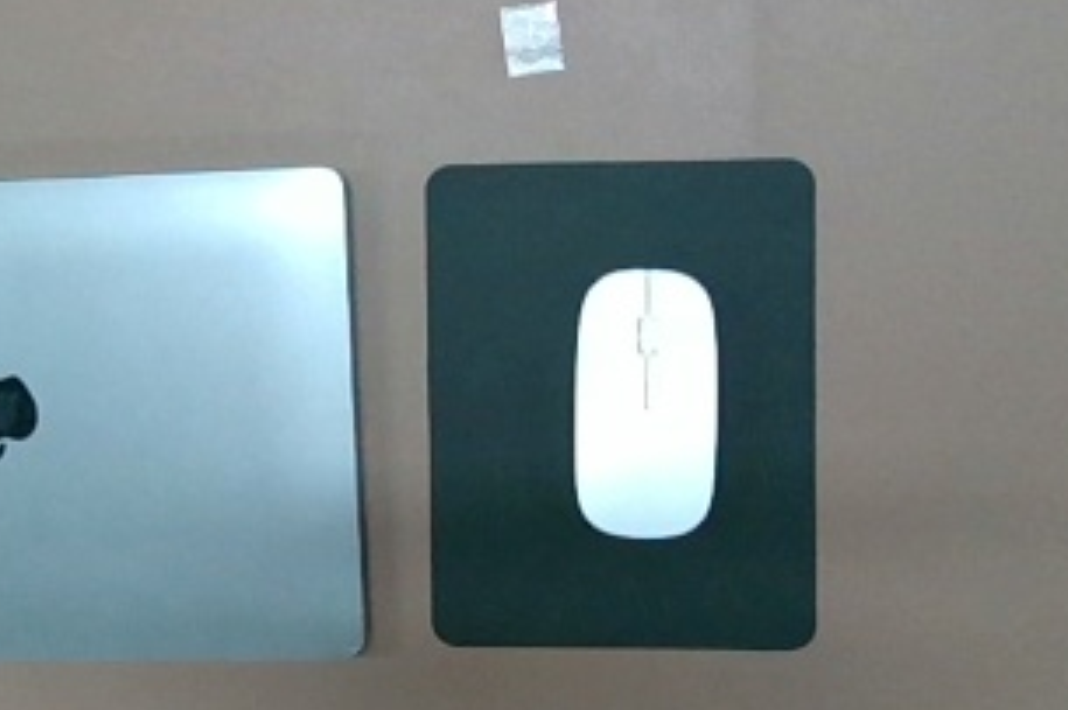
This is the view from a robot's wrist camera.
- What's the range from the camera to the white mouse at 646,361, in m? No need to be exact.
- 0.57 m
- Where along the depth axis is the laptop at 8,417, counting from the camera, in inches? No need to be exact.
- 23 in
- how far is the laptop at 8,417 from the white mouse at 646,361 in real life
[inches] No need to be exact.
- 11 in
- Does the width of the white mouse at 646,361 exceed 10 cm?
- no
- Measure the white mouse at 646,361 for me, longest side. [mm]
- 113 mm
